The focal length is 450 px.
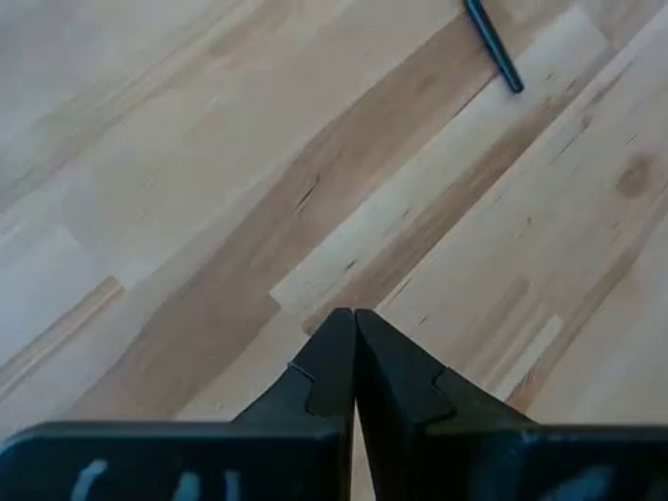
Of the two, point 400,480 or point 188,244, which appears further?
point 188,244

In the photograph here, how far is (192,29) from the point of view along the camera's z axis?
22.8 centimetres

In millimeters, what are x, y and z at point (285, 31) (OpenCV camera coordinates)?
(-26, -118, 242)

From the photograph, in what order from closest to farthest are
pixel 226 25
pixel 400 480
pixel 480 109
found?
1. pixel 400 480
2. pixel 226 25
3. pixel 480 109

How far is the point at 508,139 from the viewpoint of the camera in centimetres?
27.0

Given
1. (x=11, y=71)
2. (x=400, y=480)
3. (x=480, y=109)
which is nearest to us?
(x=400, y=480)

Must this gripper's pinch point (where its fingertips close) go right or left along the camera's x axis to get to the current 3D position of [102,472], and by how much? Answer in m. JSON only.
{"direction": "left", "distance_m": 0.024}

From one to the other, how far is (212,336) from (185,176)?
0.258 ft

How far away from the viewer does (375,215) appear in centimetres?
24.1

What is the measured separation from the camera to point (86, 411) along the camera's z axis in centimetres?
19.3

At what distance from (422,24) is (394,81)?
1.65 inches

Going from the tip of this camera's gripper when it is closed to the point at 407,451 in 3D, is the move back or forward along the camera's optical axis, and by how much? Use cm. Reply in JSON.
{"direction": "back", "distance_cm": 4.4}

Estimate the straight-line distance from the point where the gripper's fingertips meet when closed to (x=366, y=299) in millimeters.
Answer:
125

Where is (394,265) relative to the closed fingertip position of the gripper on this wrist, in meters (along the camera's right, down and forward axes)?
(0.026, -0.013, 0.131)

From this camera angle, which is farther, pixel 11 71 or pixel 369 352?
pixel 11 71

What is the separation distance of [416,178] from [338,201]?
47 millimetres

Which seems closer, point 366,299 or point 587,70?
point 366,299

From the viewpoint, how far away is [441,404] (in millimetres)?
63

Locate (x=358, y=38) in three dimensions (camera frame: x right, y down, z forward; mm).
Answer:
(13, -118, 252)

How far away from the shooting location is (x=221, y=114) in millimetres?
226

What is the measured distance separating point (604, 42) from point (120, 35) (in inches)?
11.64

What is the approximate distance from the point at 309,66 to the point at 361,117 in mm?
39

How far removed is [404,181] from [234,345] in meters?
0.12

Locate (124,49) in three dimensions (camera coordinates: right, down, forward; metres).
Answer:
(-0.103, -0.099, 0.218)

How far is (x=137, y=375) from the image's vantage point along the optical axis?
0.658 ft

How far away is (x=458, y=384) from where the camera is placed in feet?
0.23

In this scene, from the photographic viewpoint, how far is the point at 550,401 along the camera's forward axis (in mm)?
254
